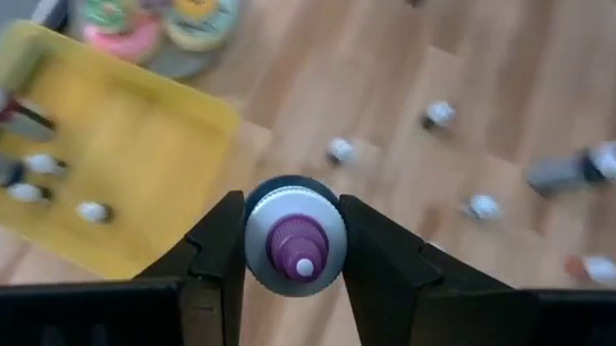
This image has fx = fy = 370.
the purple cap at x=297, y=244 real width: 0.6 inches
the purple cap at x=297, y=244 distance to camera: 3.3 inches
